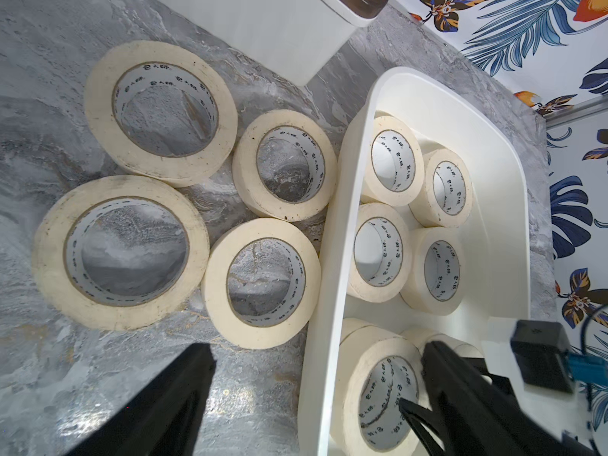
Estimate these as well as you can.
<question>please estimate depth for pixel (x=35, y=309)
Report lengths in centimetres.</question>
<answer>Looks like 21.2 cm.</answer>
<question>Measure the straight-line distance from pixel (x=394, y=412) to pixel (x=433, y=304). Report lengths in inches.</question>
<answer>I get 5.4 in.</answer>
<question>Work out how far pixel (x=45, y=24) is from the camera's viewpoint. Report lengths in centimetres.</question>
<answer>About 22.0 cm from the camera.</answer>
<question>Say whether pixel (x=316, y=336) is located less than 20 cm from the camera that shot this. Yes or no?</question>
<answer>No</answer>
